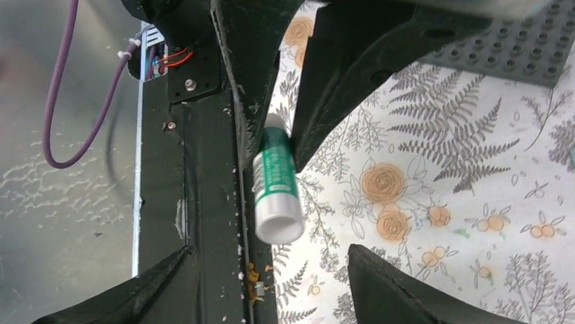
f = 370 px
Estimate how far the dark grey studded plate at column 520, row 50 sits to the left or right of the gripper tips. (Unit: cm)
22 cm to the right

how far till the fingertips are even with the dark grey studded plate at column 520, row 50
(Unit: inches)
9 in

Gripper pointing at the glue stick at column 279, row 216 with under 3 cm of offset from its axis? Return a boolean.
true

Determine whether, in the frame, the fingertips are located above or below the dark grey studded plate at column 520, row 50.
below

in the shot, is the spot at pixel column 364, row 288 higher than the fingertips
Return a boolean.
false

